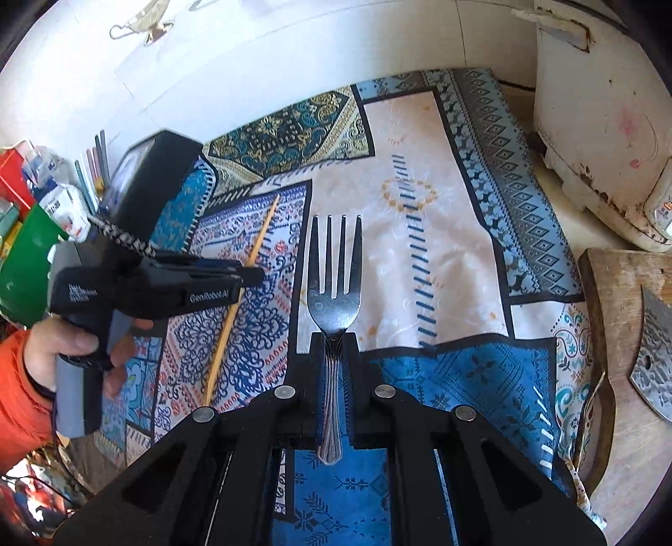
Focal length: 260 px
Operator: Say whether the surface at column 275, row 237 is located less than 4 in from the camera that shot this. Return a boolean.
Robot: False
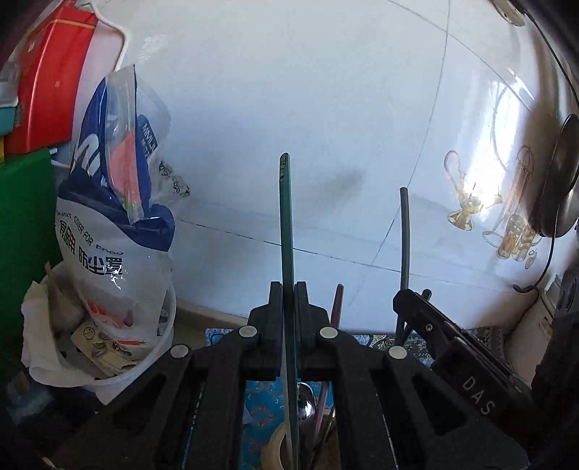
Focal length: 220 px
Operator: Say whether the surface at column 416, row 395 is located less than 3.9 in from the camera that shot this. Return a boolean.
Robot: True
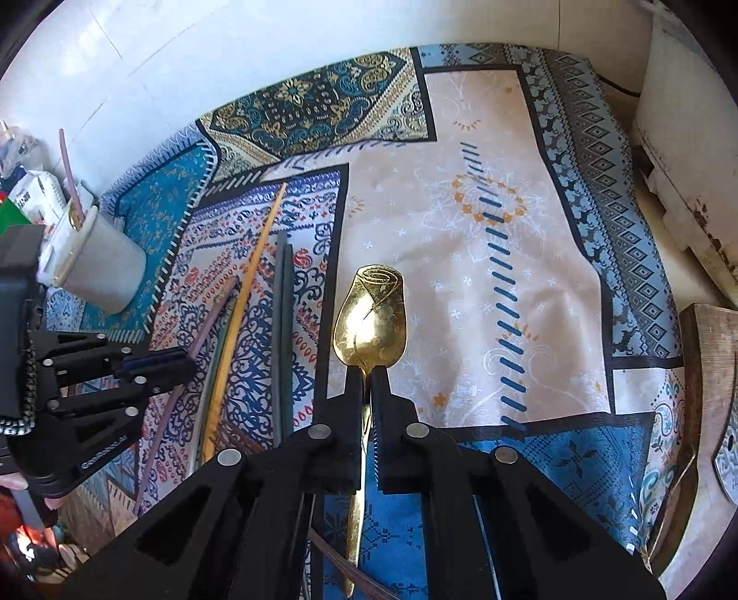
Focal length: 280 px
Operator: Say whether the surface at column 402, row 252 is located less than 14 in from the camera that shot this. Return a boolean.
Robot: True
